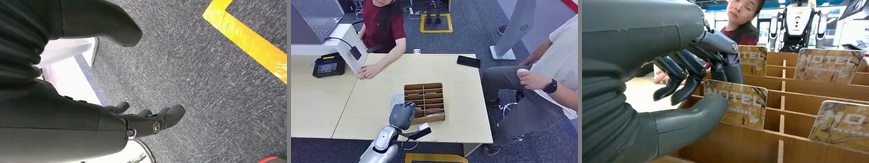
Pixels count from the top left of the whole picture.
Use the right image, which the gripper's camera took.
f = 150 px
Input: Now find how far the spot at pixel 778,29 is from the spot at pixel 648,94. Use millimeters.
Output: Around 1978 mm.
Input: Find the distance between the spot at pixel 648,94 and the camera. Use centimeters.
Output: The camera is 44.0 cm from the spot at pixel 648,94.
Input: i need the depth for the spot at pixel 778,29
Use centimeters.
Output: 199.9 cm or so.
